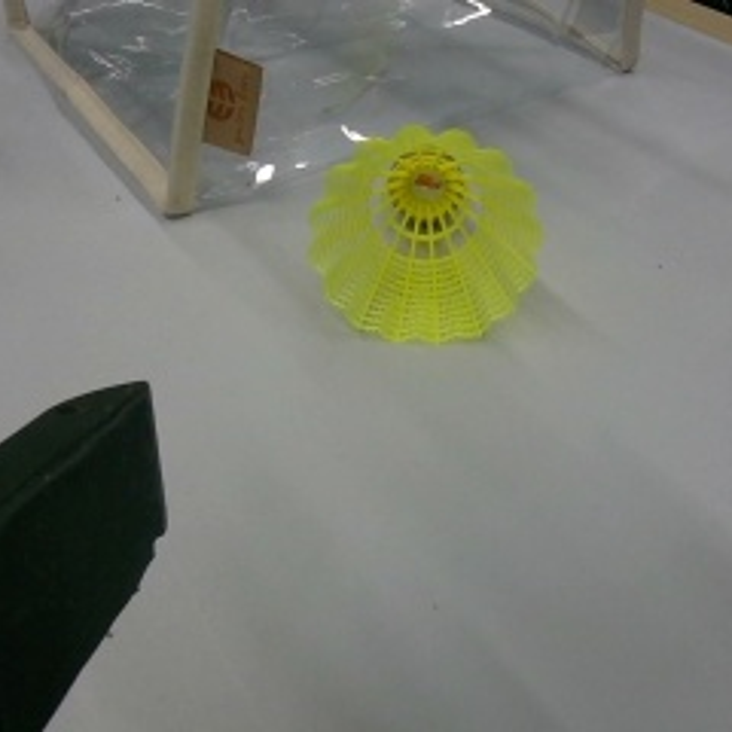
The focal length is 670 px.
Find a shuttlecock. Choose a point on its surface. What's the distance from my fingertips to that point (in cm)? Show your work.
Where the fingertips would meet: pixel (478, 403), depth ≈ 11.2 cm
Shuttlecock: pixel (410, 230), depth ≈ 20.0 cm
Forward = object depth - fingertip depth = 20.0 - 11.2 = 8.8 cm
Right of the fingertips ≈ -1.4 cm
Down from the fingertips ≈ -4.7 cm
Total distance = √(forward² + right² + down²) = √(8.8² + (-1.4)² + (-4.7)²) = 10.1 cm
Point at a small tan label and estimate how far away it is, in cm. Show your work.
Pixel: (236, 74)
Edge pixels: (226, 148), (240, 58)
Size in pixels = √((240 - 226)² + (148 - 58)²) = 91 px
Physical size ≈ 3.0 cm
Depth = focal length × physical size / size in pixels = 670 × 3.0 / 91 = 22.1 cm
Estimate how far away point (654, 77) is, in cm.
33.8
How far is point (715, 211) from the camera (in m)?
0.257
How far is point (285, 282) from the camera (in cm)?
22.0
